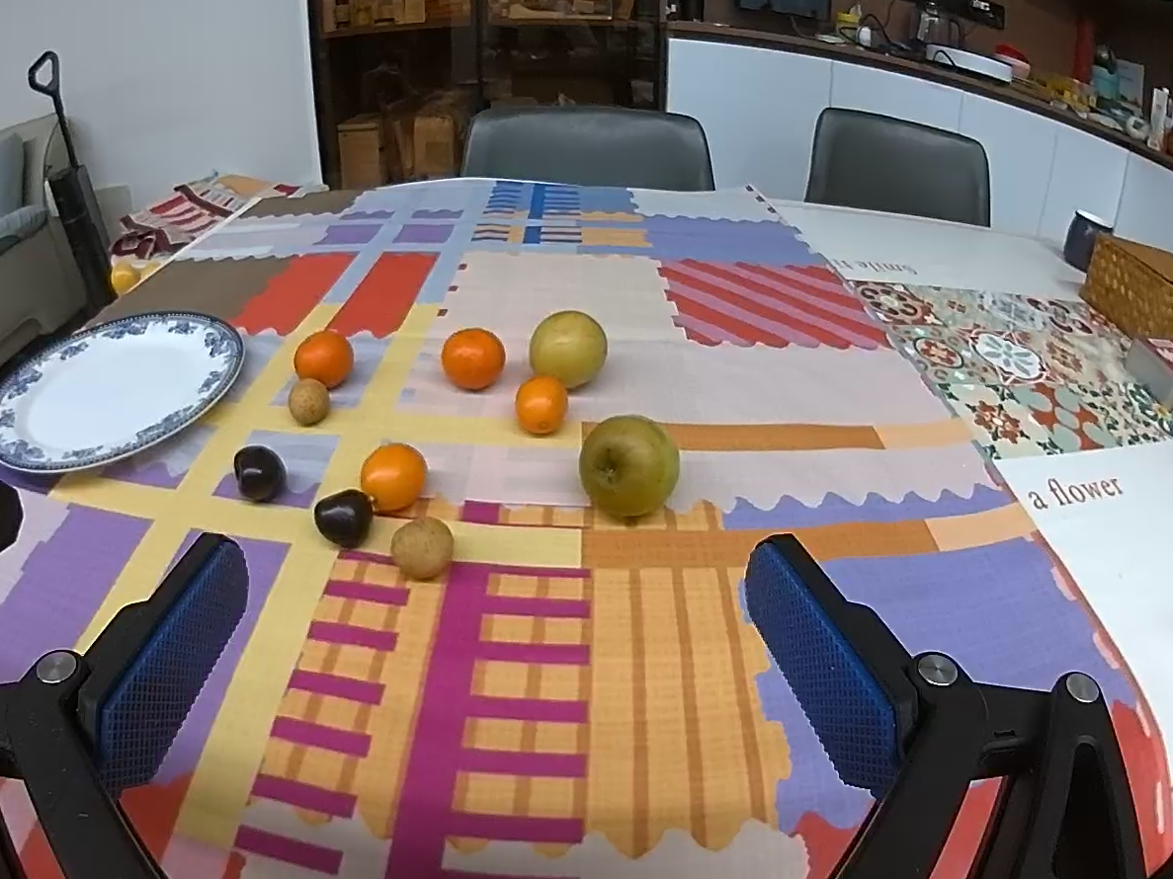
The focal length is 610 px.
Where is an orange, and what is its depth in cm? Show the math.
Position in the image: (473, 357)
Endpoints: (441, 359), (504, 359)
Span in pixels = 504 - 441 = 63 px
Real span: about 4.0 cm
Depth = focal length * real span / span in pixels = 610 * 4.0 / 63 = 38.7 cm
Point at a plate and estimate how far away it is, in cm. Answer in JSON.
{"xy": [117, 387], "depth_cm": 39.4}
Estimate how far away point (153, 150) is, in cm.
176.0
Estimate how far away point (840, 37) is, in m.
1.294
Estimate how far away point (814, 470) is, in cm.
31.2
